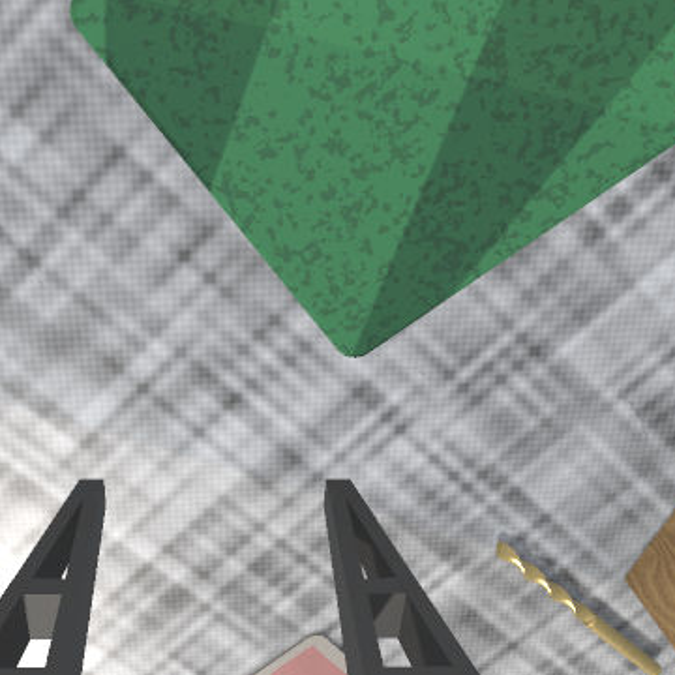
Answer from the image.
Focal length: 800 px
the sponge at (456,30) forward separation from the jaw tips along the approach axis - 2 cm
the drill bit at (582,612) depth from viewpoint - 21 cm
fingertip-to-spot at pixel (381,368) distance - 6 cm
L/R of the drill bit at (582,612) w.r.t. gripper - right
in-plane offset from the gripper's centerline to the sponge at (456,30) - right: 3 cm / up: 7 cm
